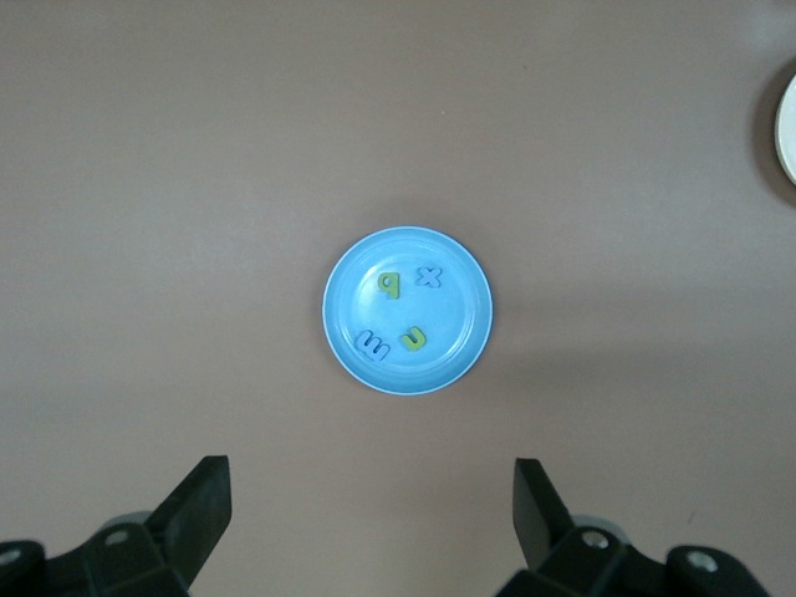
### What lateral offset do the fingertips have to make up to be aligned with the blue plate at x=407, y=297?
Right: 16 millimeters.

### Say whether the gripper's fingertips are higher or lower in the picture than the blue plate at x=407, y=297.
Lower.

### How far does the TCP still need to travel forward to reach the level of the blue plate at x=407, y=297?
427 millimeters.

